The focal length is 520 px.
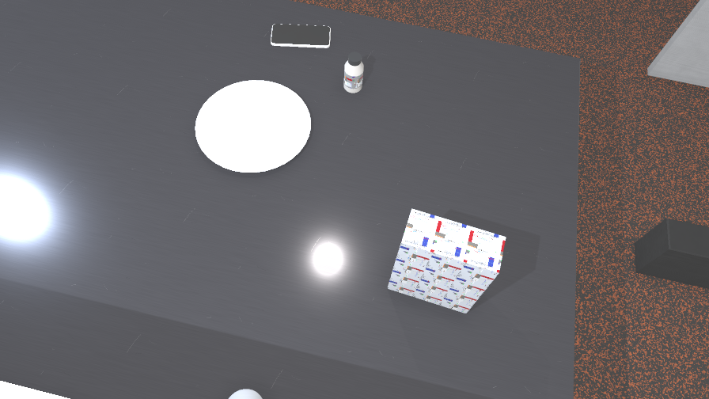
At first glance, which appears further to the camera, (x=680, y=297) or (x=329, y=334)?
(x=680, y=297)

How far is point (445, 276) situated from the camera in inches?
34.81

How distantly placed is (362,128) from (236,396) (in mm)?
629

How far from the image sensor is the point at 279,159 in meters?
1.13

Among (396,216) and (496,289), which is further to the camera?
(396,216)

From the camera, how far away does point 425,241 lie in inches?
32.63

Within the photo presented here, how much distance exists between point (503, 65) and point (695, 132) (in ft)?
4.45

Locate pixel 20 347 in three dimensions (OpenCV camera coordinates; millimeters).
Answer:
(-593, 263, 929)

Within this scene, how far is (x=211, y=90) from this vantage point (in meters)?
1.23

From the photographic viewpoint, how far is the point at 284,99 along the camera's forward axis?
1.21 meters

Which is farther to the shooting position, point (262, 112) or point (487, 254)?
point (262, 112)

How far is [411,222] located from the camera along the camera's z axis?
84.3cm

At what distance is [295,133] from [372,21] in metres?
0.41

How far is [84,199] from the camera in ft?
3.53

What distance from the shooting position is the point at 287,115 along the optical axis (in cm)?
119.8

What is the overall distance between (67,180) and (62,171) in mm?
27

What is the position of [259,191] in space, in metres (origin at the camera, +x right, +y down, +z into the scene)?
(-0.201, -0.016, 1.105)
